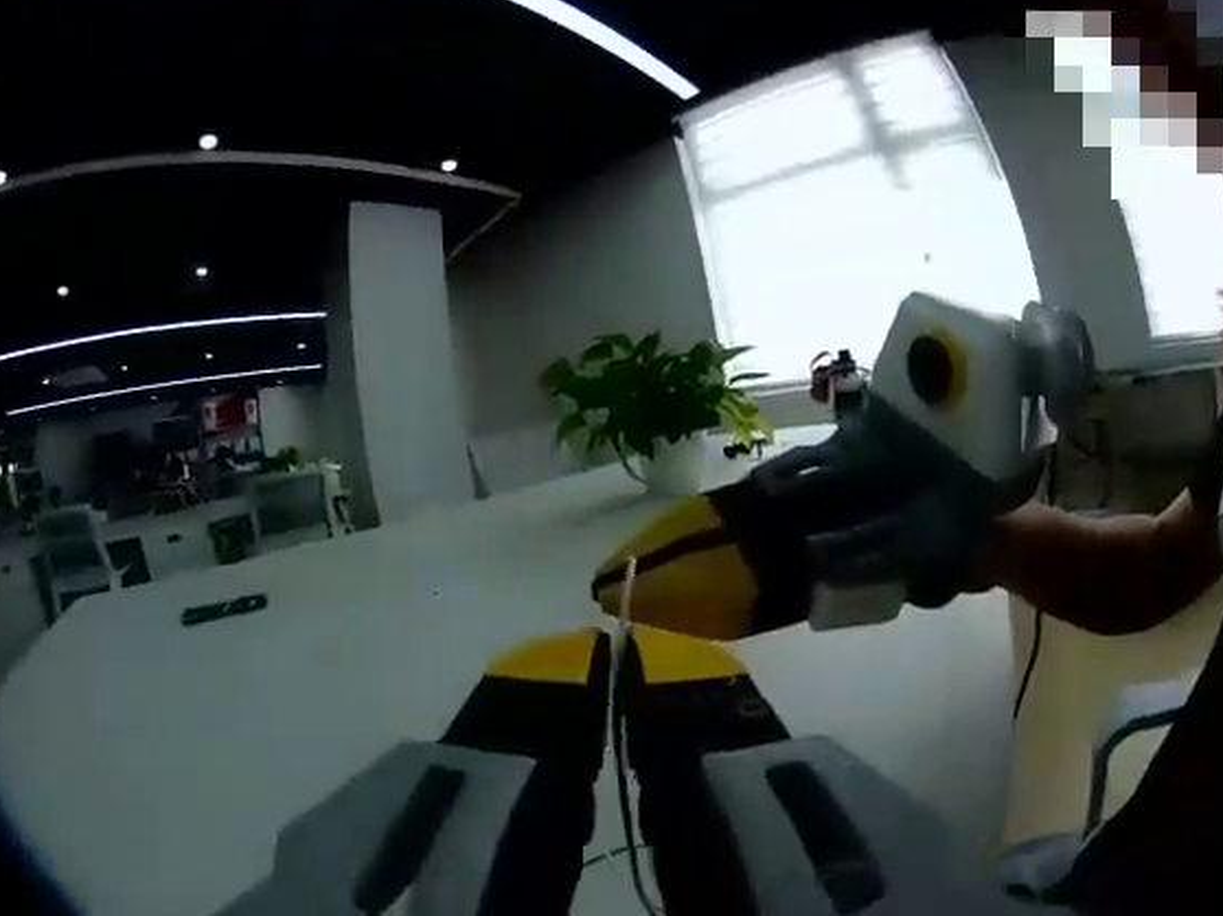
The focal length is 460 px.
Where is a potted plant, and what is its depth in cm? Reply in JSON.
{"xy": [638, 399], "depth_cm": 87.0}
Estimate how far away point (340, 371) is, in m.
2.752
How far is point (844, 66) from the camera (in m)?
1.674
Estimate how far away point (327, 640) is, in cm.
39.9
